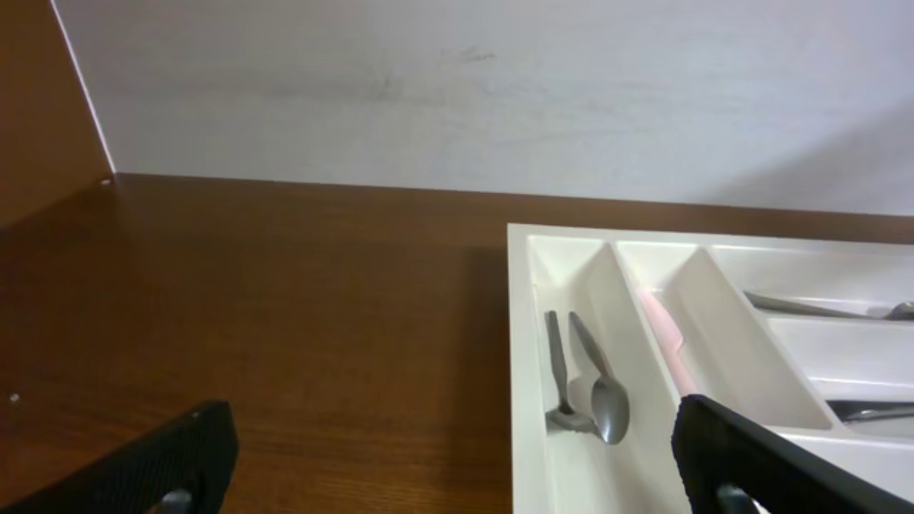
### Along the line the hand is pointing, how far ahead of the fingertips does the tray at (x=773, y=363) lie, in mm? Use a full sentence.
The approach depth from the fingertips to the tray at (x=773, y=363) is about 170 millimetres.

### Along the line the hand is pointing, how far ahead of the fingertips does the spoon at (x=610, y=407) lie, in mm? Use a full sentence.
The approach depth from the fingertips to the spoon at (x=610, y=407) is about 157 millimetres.

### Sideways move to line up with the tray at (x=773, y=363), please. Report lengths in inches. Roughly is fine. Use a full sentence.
To be in line with the tray at (x=773, y=363), the fingertips should slide 8 inches right.

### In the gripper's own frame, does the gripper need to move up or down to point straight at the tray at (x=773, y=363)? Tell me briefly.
It's down.

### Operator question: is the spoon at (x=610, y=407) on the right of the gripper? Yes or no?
Yes.

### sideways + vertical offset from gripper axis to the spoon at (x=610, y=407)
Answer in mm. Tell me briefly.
It's 99 millimetres right and 147 millimetres down.

